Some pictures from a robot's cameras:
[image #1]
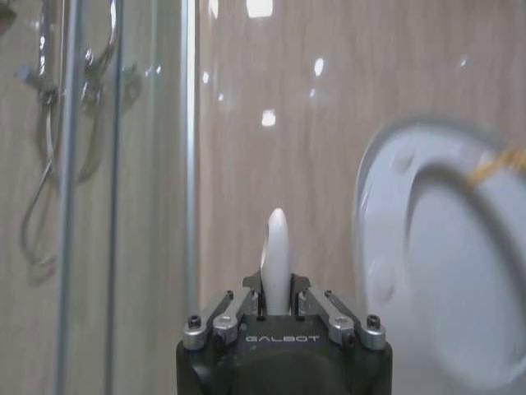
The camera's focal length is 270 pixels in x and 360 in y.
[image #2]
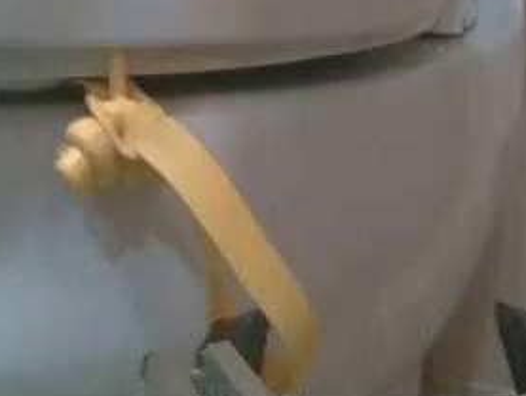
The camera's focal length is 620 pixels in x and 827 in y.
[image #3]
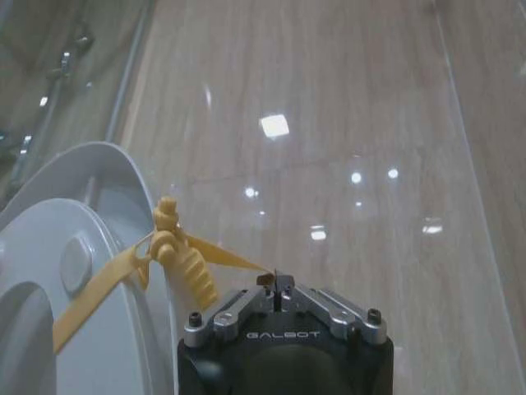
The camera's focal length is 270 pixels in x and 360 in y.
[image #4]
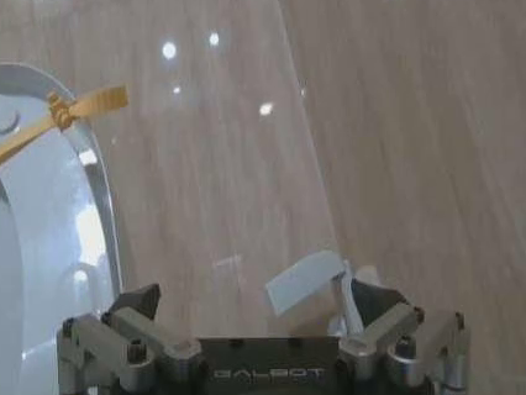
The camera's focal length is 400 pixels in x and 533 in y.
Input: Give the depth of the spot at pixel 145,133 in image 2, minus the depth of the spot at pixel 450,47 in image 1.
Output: -23.6 inches
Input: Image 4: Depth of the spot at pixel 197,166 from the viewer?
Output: 27.2 inches
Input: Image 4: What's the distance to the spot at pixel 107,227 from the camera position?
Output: 12.9 inches
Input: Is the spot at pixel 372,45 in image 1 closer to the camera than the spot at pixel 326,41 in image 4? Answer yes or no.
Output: no
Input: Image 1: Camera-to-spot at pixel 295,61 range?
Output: 31.8 inches
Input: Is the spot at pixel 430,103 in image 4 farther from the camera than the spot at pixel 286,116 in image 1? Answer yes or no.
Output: no
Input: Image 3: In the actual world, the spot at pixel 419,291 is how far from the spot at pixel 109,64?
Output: 45.5 inches
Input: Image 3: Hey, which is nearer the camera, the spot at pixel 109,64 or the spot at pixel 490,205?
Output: the spot at pixel 490,205
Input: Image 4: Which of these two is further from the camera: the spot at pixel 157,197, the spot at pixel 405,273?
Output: the spot at pixel 157,197
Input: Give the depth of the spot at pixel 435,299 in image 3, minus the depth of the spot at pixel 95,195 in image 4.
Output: 4.3 inches
